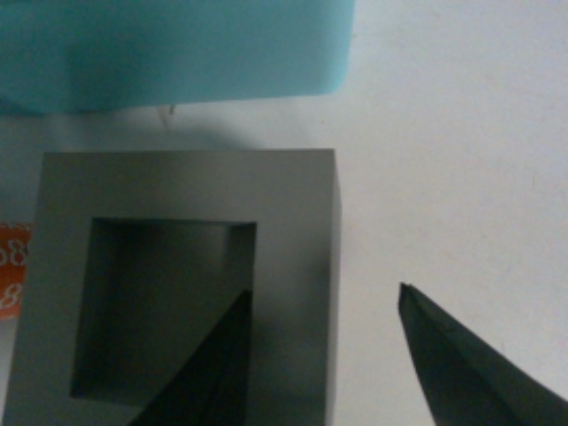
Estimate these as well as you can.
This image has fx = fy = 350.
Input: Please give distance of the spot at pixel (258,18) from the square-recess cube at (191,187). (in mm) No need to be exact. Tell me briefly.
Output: roughly 61 millimetres
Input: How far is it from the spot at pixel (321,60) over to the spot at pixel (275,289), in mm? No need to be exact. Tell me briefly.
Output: Around 103 millimetres.
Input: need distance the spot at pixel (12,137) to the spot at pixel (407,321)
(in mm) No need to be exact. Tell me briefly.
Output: About 238 millimetres apart.
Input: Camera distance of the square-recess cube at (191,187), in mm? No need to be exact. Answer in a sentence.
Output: The camera is 102 millimetres from the square-recess cube at (191,187).
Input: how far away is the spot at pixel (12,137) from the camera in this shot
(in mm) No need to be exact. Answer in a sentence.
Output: Its depth is about 209 millimetres.
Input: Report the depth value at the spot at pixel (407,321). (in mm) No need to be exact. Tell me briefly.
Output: Maybe 97 millimetres.
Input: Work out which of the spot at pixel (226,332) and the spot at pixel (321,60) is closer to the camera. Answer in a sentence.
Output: That would be the spot at pixel (226,332).
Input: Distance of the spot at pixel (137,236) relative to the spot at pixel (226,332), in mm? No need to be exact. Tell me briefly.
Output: Around 53 millimetres, point to point.
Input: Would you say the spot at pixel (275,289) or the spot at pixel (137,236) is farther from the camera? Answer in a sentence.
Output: My answer is the spot at pixel (137,236).
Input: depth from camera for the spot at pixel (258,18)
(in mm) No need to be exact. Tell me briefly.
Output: 115 millimetres or so.
